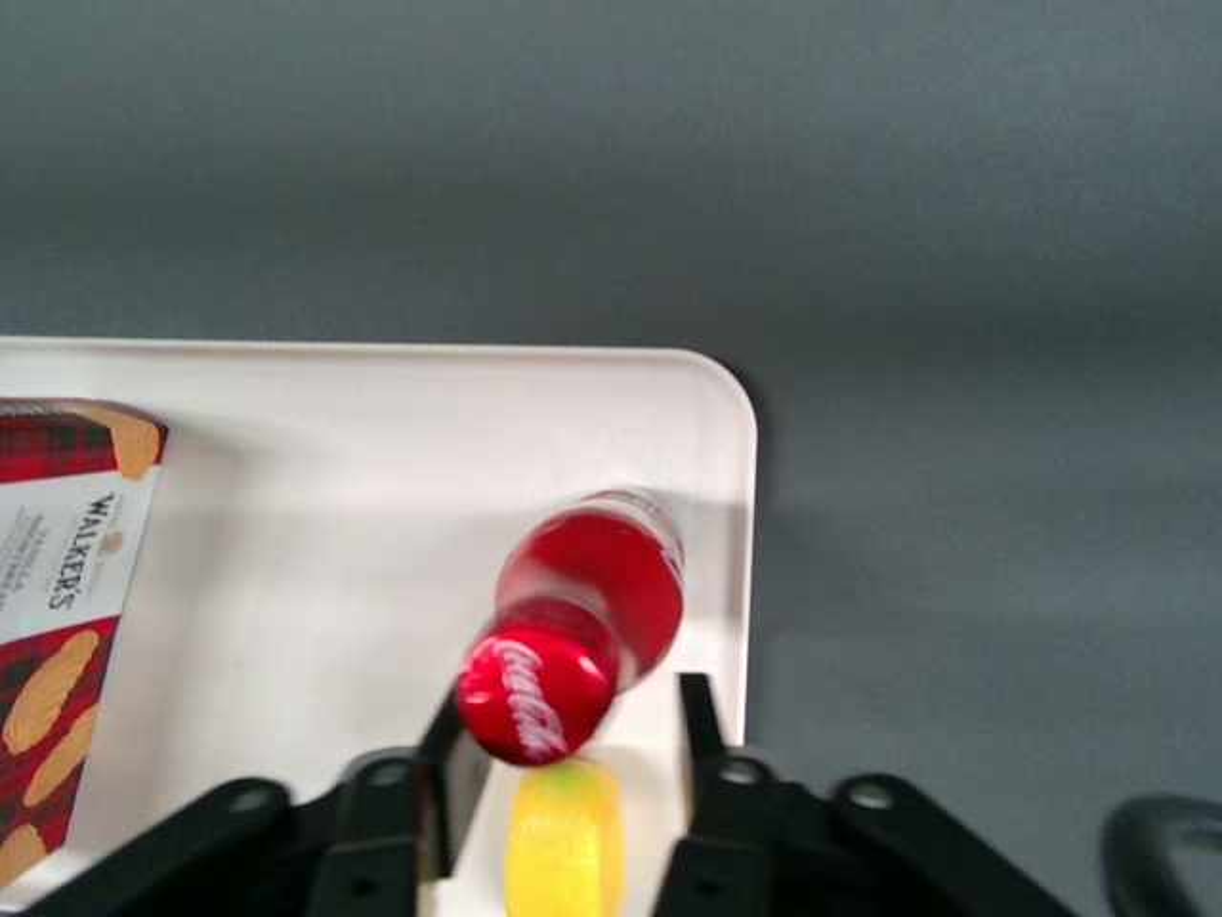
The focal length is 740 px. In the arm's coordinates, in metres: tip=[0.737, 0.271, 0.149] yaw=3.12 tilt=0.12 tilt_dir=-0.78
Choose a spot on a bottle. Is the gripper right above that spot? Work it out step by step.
Bottle: at (587, 606)
Going straight down, the gripper lands at: (573, 712)
Gap right in the image ≈ 0.004 m
Gap up in the image ≈ 0.023 m
Image right, in the arm's axes = (cos(yaw), sin(yaw)) = (cos(3.12), sin(3.12)) = (-1.000, 0.022)
Image up, in the arm's axes = (-sin(yaw), cos(yaw)) = (-0.022, -1.000)
Move = gap right × image right + gap up × image up = 0.004 × (-1.000, 0.022) + 0.023 × (-0.022, -1.000) = (-0.005, -0.023) m
Target = tip + move = (0.737, 0.271) + (-0.005, -0.023) = (0.732, 0.248) m
Distance to move = √((-0.005)² + (-0.023)²) = 0.024 m
Lined up (within 0.02 m)? 0.024 ≥ 0.02, so no
